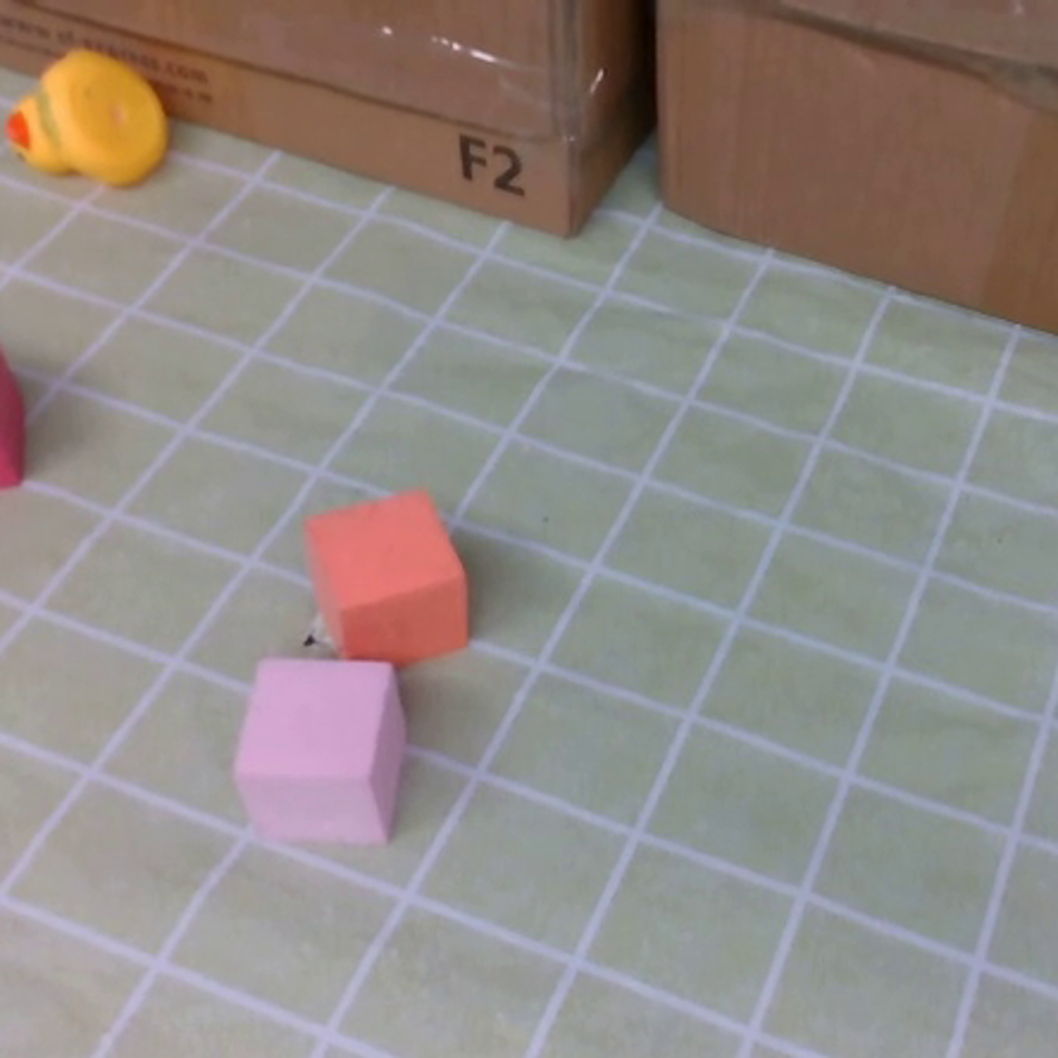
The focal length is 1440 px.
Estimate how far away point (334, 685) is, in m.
0.383
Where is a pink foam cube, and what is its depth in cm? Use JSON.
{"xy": [325, 727], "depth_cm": 37.6}
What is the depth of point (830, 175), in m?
0.517
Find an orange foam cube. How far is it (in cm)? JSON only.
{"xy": [389, 573], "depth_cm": 40.4}
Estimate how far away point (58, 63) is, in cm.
52.0
